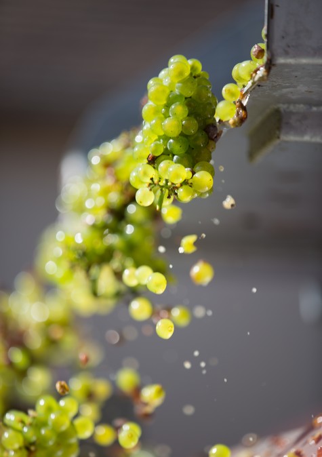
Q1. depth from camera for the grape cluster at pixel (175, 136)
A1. 56.1cm

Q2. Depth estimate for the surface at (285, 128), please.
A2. 57.8cm

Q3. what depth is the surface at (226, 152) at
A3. 66.3cm

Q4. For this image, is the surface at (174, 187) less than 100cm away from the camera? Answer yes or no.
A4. Yes

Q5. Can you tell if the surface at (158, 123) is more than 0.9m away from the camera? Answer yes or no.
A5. No

